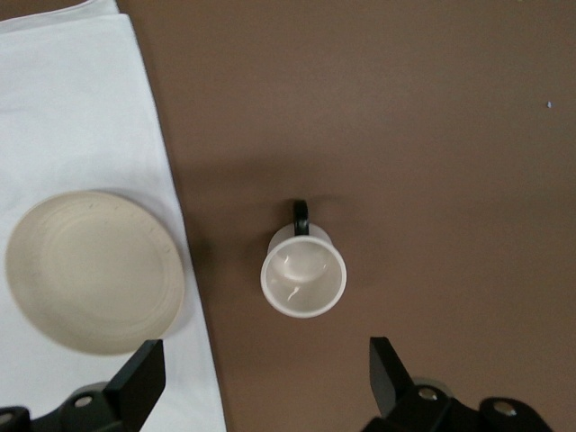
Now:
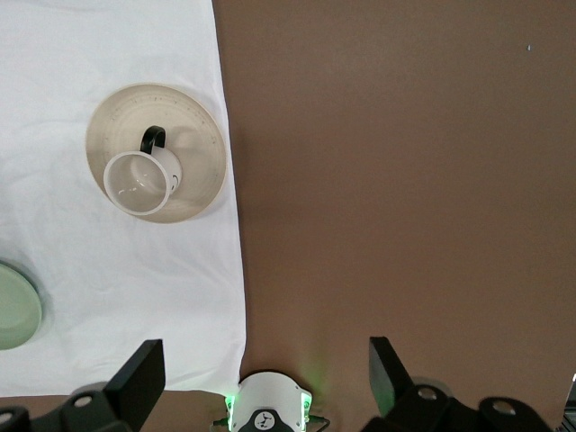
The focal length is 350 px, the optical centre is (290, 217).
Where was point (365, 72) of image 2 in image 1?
[348, 151]
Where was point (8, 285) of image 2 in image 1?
out of view
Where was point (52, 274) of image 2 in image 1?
out of view
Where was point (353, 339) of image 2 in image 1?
out of view
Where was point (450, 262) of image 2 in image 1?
[483, 368]
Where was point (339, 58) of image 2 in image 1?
[314, 138]
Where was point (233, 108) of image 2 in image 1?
[189, 208]
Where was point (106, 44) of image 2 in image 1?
[27, 147]
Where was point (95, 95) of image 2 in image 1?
[19, 208]
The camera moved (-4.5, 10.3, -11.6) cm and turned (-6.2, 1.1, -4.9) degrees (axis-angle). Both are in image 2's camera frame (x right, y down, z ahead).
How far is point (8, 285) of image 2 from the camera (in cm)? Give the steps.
Match in image 1: out of view, so can't triangulate
Depth ≈ 64.4 cm
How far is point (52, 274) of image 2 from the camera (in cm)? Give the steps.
Match in image 1: out of view, so can't triangulate
Depth ≈ 64.6 cm
